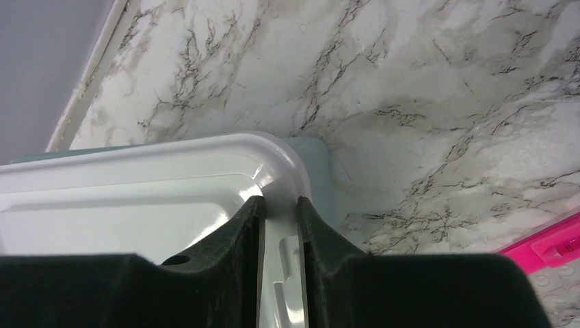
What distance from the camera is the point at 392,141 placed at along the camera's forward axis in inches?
10.52

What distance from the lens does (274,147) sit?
0.502 feet

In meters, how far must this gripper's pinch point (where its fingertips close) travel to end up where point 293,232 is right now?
0.017

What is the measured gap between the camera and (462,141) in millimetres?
245

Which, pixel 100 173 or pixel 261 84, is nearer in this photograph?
pixel 100 173

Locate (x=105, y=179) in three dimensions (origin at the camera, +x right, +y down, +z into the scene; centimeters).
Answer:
(-12.1, 0.9, 19.2)

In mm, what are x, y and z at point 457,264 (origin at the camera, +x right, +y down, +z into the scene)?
(19, 11, 33)

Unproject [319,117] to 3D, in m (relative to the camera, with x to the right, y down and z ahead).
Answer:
(0.027, -0.047, 0.289)

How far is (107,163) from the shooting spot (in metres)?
0.189

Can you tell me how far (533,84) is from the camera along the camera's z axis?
21.6 centimetres

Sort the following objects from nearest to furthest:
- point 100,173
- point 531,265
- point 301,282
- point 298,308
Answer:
point 301,282 < point 298,308 < point 100,173 < point 531,265

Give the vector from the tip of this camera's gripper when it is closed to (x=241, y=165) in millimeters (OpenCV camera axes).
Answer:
(-21, -19, 5)

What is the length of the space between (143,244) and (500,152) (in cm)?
27.6

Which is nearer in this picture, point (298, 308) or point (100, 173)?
point (298, 308)

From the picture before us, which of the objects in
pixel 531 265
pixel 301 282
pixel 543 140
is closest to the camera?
pixel 301 282

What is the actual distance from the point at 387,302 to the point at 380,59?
0.255 meters

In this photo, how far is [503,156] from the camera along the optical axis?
0.774 feet

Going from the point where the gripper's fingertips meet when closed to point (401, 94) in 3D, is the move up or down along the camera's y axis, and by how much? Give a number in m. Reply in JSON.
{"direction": "up", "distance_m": 0.080}

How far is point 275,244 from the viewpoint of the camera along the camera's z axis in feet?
0.515

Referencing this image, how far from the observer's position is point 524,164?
0.232m

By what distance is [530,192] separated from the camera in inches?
9.26

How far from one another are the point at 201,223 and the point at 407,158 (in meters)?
0.187

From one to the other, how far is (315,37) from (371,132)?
0.330 feet

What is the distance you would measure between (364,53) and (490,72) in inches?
3.85

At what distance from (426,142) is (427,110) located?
28mm

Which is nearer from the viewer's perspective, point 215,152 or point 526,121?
point 215,152

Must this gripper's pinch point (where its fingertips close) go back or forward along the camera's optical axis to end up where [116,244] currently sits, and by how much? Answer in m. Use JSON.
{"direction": "forward", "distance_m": 0.053}
